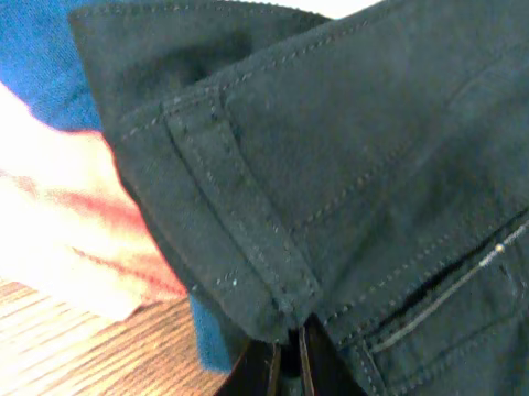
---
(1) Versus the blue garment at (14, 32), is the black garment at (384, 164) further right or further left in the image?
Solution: Right
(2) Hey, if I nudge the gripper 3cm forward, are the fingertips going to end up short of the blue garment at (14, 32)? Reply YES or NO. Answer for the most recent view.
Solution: YES
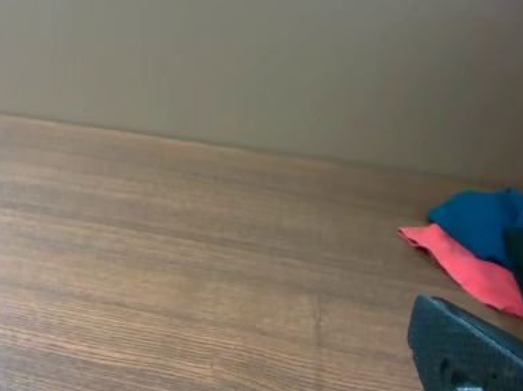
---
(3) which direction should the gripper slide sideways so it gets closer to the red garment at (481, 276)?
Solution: Right
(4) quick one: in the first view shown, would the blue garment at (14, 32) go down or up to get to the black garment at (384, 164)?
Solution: Down
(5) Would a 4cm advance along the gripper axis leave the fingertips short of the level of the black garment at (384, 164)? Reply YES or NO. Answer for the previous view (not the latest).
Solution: YES
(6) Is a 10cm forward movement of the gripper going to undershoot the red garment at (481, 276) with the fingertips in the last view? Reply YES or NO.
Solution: YES
